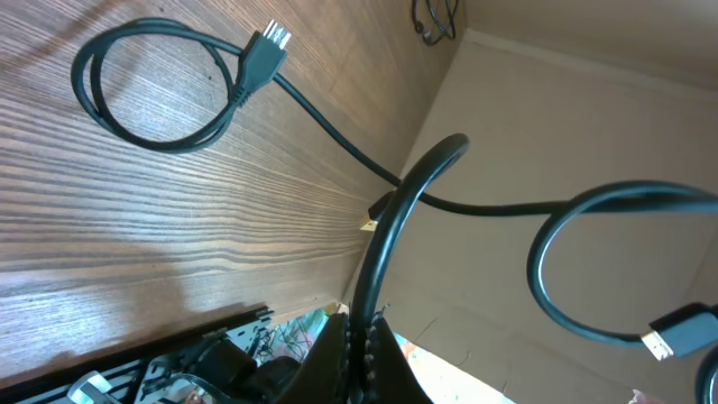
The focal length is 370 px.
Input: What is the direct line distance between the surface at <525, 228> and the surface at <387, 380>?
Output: about 85.5 cm
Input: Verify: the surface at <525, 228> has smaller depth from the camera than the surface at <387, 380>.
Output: no
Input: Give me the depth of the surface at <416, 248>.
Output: about 91.0 cm
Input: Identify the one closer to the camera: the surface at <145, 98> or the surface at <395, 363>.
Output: the surface at <395, 363>
